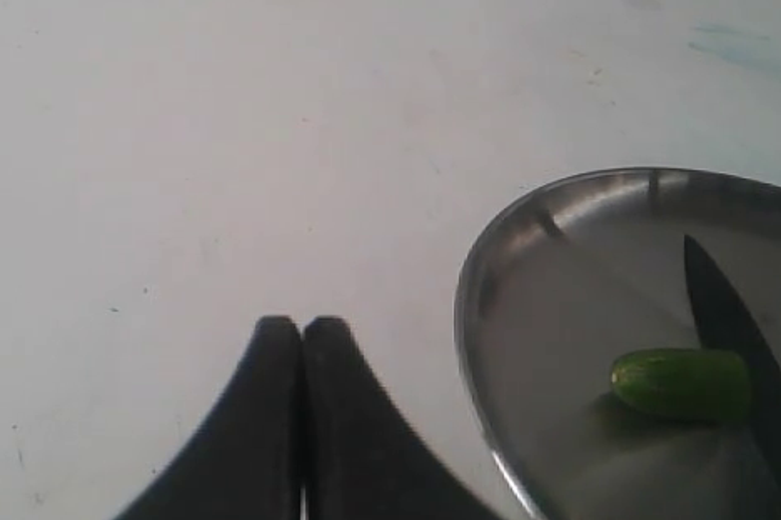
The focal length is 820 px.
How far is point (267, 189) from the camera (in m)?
0.400
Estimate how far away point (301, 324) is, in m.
0.329
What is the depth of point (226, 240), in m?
0.367
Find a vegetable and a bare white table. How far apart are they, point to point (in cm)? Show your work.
Vegetable: pixel (680, 382), depth ~ 29.7 cm
Bare white table: pixel (94, 129), depth ~ 43.2 cm
Gap across the image ~ 26.1 cm
Depth gap = 43.2 - 29.7 = 13.5 cm
Total distance = sqrt(gap across the image**2 + depth gap**2) = sqrt(26.1**2 + 13.5**2) = 29.4 cm
